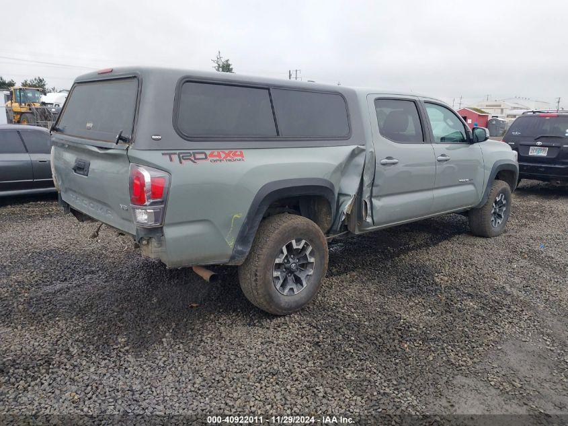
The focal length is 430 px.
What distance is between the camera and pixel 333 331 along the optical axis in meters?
3.50

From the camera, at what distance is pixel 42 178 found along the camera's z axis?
25.0ft

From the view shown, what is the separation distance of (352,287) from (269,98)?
80.4 inches

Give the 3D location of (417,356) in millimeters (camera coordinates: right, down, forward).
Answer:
(985, 1060, 3182)

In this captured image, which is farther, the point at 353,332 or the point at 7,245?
the point at 7,245

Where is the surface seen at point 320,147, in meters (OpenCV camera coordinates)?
(0.32, -0.59, 3.85)

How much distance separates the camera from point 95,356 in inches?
121

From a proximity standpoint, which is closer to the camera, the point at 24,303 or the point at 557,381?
the point at 557,381

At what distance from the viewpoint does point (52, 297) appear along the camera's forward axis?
3949 millimetres

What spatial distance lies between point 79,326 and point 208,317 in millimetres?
1024

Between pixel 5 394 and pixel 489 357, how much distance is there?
130 inches

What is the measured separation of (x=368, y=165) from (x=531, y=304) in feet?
6.61

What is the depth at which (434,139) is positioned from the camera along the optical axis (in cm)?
499

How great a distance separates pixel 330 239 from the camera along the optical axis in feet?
14.1

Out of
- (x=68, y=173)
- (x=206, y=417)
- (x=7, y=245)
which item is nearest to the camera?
(x=206, y=417)

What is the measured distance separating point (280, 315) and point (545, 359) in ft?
6.74

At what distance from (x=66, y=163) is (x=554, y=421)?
406 cm

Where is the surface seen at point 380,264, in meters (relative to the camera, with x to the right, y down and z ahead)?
(1.12, 0.60, 4.97)

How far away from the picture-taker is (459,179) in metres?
5.33

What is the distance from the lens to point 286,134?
3.63m

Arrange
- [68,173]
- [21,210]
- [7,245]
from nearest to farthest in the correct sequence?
[68,173]
[7,245]
[21,210]

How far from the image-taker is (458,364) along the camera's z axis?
3094 millimetres

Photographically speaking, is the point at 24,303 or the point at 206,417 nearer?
the point at 206,417
